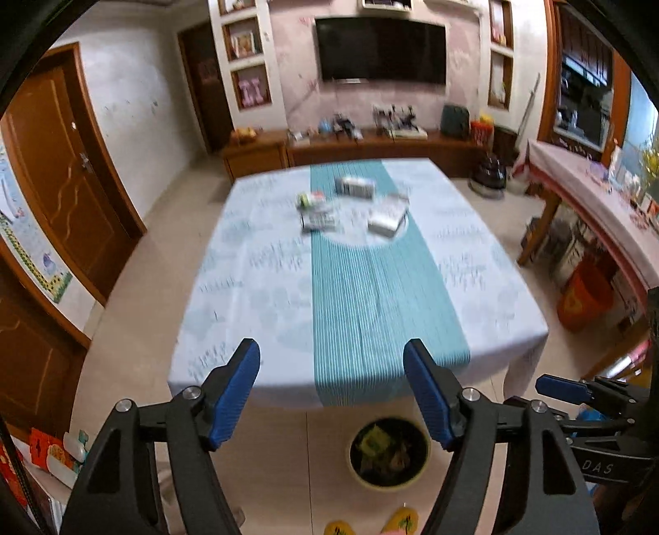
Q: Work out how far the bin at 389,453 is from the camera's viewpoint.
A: 634 mm
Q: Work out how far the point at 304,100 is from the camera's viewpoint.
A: 1700 mm
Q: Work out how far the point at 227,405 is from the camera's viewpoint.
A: 77 mm
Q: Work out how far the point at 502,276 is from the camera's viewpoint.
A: 394 mm
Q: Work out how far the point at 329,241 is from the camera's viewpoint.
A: 493 mm
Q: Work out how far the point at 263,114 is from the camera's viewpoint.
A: 1680 mm
